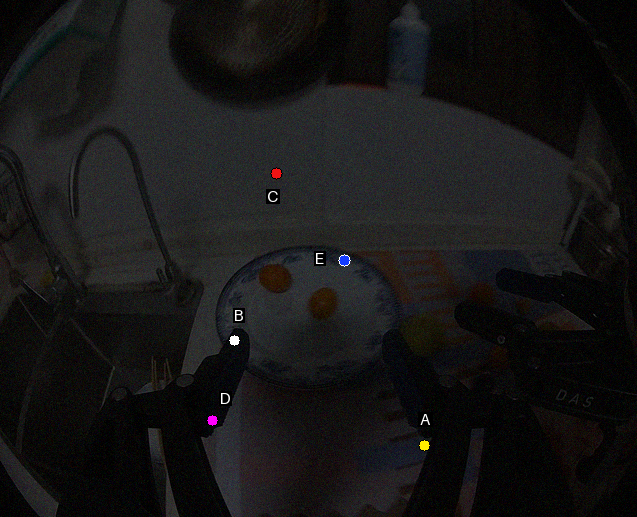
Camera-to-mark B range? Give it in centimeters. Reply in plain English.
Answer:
Close to 10.2 cm.
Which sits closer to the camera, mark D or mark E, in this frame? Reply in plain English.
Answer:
Should be mark D.
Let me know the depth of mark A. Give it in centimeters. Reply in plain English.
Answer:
About 16.4 cm.
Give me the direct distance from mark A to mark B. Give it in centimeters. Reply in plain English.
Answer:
19.6 cm or so.
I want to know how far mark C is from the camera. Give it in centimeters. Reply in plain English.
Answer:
Mark C sits about 32.2 cm away.
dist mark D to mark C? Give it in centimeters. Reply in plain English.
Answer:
31.9 cm or so.
